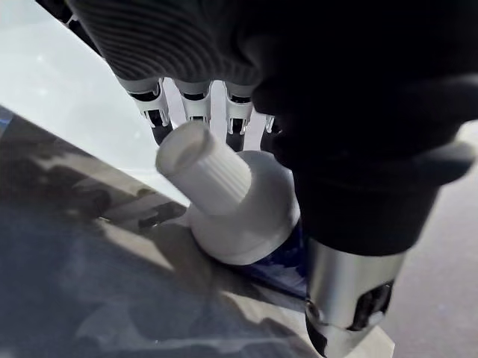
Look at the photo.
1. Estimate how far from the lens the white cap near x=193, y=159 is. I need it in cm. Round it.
Looks like 8 cm.
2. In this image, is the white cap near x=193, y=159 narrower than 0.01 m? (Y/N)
N
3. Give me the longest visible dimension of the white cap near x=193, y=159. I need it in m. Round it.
It's 0.04 m long.
